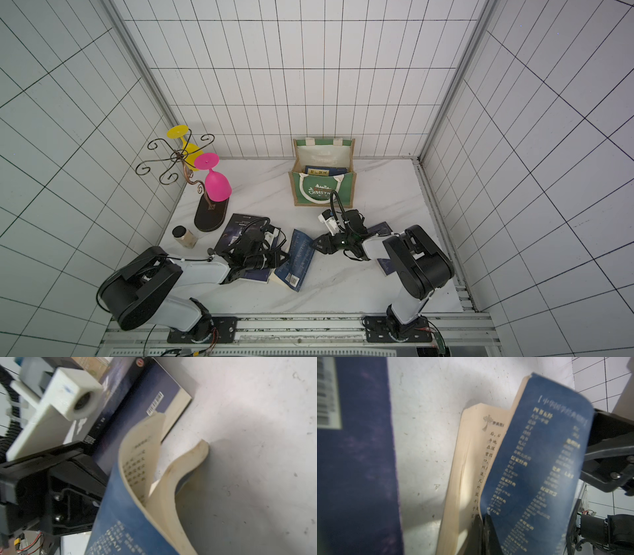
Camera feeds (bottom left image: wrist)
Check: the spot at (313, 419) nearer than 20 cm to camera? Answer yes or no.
Yes

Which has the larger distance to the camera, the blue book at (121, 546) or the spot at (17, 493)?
The spot at (17, 493)

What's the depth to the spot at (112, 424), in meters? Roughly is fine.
0.27 m

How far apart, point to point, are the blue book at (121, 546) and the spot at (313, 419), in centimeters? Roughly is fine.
12 cm

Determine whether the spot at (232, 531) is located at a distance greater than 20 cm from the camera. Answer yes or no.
No

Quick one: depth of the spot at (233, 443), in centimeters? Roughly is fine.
14 cm

